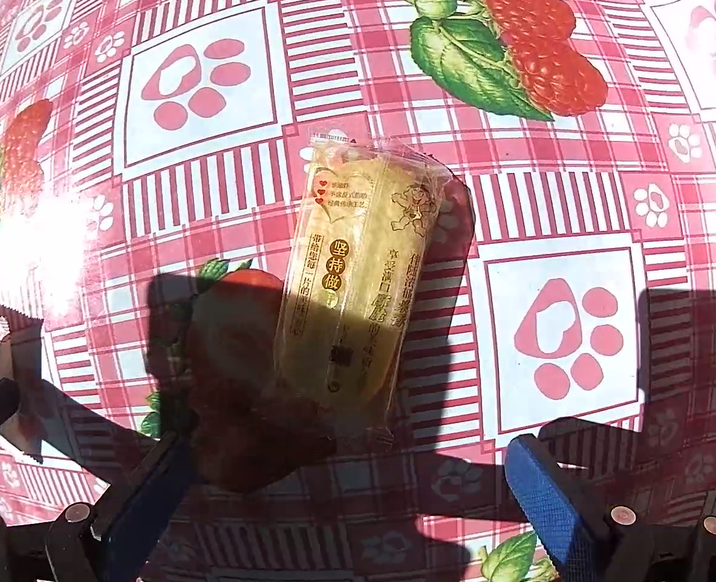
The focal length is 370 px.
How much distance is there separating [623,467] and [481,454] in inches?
2.67

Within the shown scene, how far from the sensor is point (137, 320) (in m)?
0.12

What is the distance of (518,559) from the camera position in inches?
4.42

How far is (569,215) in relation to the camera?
0.361 feet

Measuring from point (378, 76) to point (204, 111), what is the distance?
61 mm

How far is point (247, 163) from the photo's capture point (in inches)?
4.49

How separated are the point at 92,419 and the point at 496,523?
0.17m

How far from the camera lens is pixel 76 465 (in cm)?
11.9

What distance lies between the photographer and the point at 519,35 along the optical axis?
109 millimetres

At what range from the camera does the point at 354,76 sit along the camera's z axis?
0.369ft

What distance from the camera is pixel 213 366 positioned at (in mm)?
116

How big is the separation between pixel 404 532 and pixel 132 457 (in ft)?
0.36

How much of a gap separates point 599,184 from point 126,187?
17.0 centimetres

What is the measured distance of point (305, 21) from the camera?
4.42 inches

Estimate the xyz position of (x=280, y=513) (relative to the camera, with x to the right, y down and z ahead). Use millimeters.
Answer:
(-28, 80, 116)

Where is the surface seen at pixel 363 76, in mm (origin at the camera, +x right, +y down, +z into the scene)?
(2, -73, 112)

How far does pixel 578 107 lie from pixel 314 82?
0.10 metres

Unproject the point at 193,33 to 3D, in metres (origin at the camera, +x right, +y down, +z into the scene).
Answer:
(-0.063, -0.104, 0.112)
